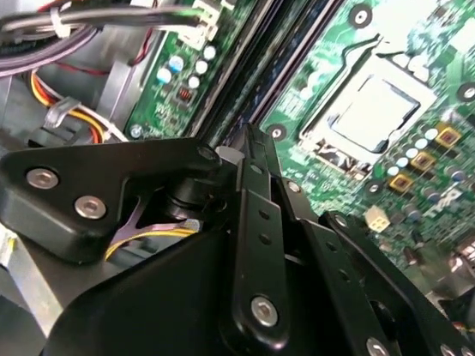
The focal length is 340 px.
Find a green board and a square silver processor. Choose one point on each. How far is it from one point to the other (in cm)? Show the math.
Green board: at (447, 33), depth ≈ 16.8 cm
Square silver processor: at (375, 99), depth ≈ 18.4 cm
Difference across the image ≈ 4.2 cm
Depth difference = 18.4 - 16.8 = 1.6 cm
Distance = √(difference across the image² + depth difference²) = √(4.2² + 1.6²) = 4.5 cm
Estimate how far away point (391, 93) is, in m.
0.18
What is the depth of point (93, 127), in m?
0.19
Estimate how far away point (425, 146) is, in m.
0.20
